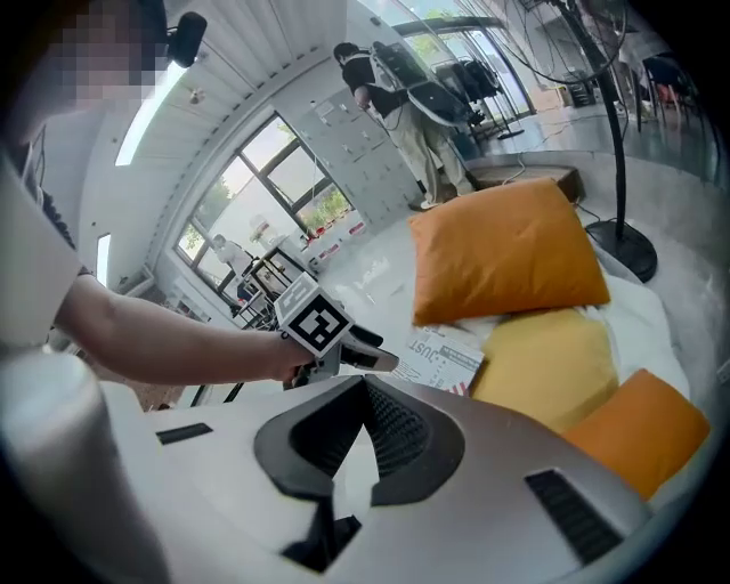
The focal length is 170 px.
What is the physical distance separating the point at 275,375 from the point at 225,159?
3.811m

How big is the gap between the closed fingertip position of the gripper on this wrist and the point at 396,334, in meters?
0.461

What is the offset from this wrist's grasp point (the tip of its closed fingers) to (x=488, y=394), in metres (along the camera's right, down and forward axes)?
(0.264, 0.161, 0.169)

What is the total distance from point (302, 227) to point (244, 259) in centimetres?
126.9

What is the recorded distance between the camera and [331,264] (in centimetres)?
263.4

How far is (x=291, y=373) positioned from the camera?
21.7 cm

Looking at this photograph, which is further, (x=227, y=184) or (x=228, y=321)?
(x=228, y=321)

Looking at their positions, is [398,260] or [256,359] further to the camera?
[398,260]

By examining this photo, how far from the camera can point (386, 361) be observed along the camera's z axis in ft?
0.829

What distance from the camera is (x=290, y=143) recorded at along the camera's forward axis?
2.248m

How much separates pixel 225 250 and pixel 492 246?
2864mm

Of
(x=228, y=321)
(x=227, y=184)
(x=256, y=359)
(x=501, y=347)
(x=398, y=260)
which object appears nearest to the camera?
(x=256, y=359)

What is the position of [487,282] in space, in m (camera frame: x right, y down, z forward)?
(0.290, -0.018, 0.352)

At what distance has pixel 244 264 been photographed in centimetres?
206.8

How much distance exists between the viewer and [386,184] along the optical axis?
2.108 metres

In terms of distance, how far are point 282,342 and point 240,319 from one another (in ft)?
13.689

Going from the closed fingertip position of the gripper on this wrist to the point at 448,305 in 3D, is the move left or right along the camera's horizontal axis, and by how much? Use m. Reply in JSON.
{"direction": "right", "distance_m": 0.227}

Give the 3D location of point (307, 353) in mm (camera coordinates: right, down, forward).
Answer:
(-73, 82, 210)

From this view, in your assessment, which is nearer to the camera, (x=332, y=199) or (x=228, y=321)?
(x=332, y=199)

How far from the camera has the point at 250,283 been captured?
303.1 centimetres

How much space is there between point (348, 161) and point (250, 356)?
2.463 m

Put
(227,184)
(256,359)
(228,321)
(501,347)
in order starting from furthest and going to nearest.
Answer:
(228,321) > (227,184) > (501,347) > (256,359)

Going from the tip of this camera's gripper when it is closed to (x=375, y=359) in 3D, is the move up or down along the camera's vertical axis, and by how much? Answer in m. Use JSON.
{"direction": "down", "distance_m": 0.051}

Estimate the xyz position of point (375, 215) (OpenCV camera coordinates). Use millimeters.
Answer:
(170, -1060, 2315)

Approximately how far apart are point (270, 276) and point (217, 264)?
5.998 ft

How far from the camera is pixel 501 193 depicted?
1.224 ft

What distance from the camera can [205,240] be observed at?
2.786 m
